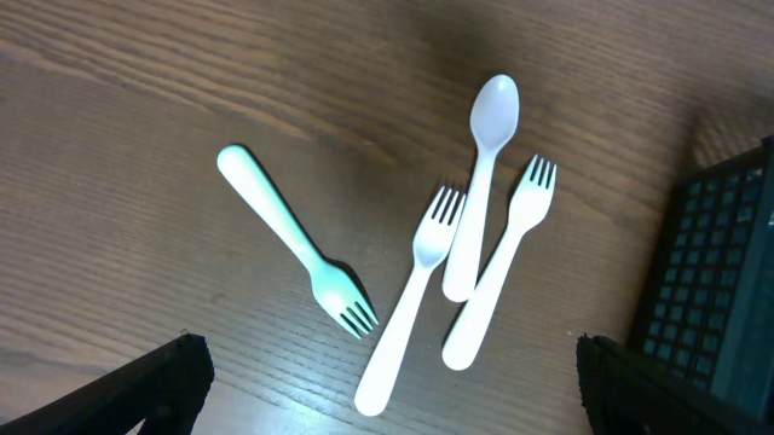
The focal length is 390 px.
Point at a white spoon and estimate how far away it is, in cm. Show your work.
Location: (496, 106)
Endpoints: (457, 300), (502, 75)
Size in the image = sqrt((502 - 457)^2 + (300 - 75)^2) = 229 px
Real size ≈ 15.8 cm
Depth = focal length * real size / size in the image = 390 * 15.8 / 229 = 26.9 cm
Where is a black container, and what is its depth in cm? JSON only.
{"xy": [703, 330], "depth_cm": 21.2}
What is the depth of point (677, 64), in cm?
29.3
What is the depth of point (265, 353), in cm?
26.3
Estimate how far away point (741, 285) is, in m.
0.196
